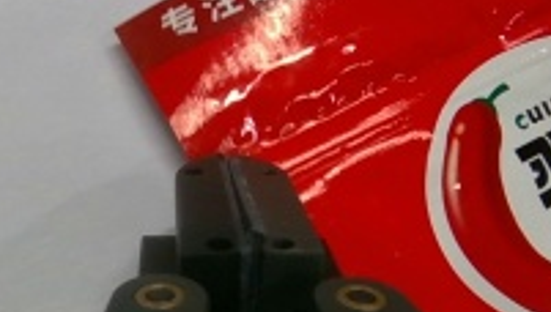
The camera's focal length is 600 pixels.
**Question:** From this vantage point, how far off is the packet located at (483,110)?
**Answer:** 177 millimetres

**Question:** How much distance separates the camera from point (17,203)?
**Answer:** 134 millimetres

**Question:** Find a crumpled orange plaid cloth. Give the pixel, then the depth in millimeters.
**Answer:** I can't answer that: there isn't a crumpled orange plaid cloth in the photo.

